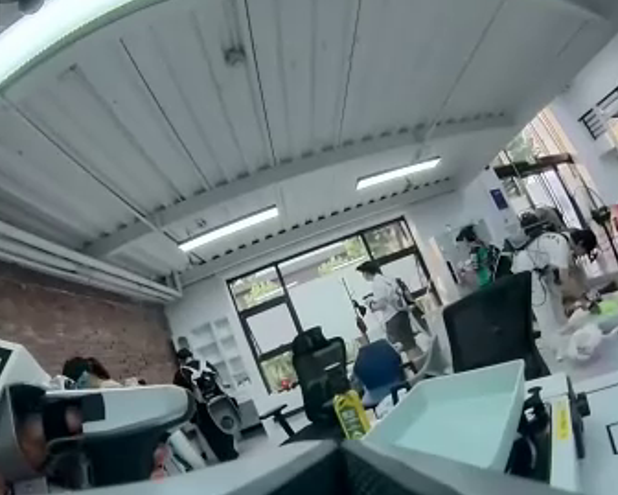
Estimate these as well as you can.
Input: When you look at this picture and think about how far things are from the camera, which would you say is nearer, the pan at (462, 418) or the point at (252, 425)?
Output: pan at (462, 418)
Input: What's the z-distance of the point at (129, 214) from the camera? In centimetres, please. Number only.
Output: 268.6
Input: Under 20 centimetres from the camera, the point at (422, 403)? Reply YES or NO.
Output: NO.
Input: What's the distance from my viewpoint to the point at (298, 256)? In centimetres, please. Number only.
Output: 414.8
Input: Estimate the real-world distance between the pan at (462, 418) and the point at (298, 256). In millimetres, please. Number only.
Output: 3913
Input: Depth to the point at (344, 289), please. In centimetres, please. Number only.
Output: 397.9
